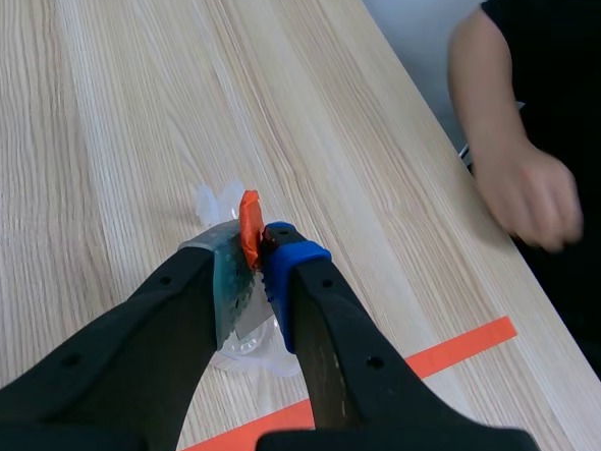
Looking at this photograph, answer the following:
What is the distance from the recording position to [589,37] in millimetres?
398

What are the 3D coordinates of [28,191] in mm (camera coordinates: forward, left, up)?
(317, 220, 27)

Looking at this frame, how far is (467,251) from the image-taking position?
16.24 inches

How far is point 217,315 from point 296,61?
432 millimetres

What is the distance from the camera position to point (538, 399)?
1.174 ft

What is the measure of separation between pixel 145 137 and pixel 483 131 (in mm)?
347

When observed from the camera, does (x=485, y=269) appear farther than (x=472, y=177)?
No

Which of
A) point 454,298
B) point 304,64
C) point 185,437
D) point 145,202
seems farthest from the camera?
point 304,64

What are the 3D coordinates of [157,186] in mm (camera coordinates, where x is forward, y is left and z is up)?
(352, 127, 34)

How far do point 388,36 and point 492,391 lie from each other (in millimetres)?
602

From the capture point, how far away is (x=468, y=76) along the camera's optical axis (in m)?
0.456

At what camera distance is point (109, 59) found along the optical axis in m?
0.402

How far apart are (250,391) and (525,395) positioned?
25.0cm

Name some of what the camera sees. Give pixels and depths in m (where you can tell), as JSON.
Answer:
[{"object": "clear beaker", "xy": [219, 202]}, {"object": "orange clip", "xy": [251, 228], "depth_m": 0.119}]

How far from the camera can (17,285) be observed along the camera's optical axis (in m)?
0.283

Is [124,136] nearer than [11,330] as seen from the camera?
No

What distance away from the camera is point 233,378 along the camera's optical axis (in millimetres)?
294

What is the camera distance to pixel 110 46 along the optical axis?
411 millimetres
